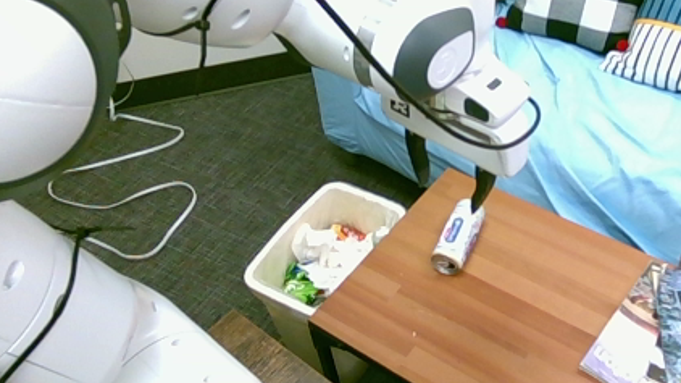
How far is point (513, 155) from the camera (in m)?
0.716
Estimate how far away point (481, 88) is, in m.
0.686
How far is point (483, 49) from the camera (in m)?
0.674
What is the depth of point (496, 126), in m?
0.693
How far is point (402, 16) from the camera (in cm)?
57.1
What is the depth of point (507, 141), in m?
0.699
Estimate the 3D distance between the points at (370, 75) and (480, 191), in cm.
25.8
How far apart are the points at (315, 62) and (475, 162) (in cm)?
23.5
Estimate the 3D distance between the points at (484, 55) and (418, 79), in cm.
13.0
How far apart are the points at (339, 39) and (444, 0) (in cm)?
10.2
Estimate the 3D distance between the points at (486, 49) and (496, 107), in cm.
6.3
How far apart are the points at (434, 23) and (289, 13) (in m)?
0.204
